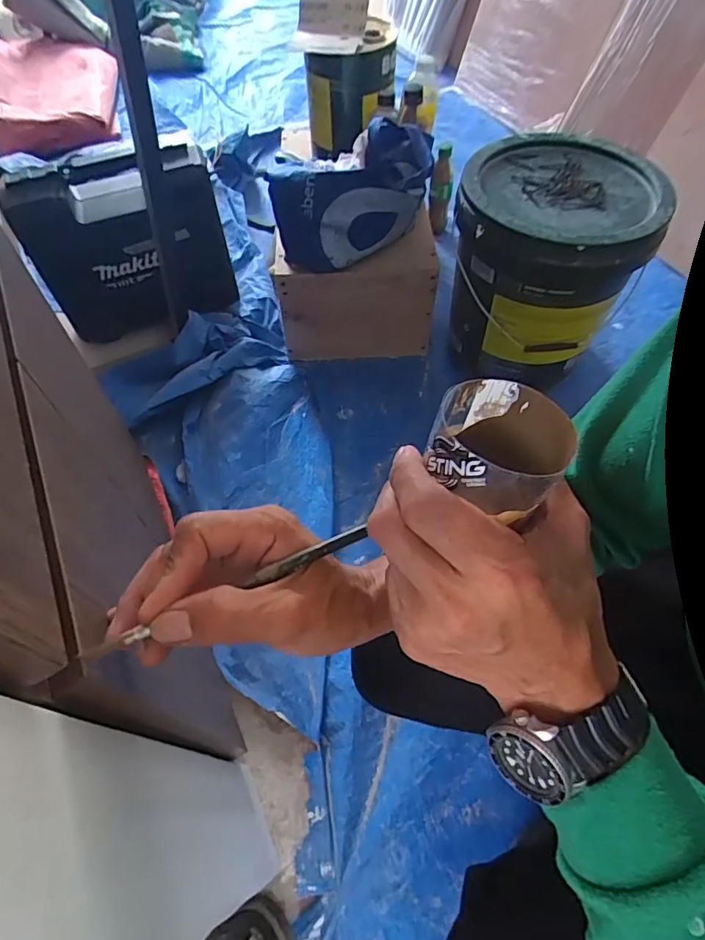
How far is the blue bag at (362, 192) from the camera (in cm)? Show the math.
Edge pixels: (278, 232), (433, 155)
True span ≈ 26.7 cm
Span in pixels = √((433 − 278)² + (232 − 155)²) = 173 px
Focal length ≈ 510 px
Distance from the camera = focal length × true span ÷ span in pixels = 510 × 26.7 ÷ 173 = 78.7 cm
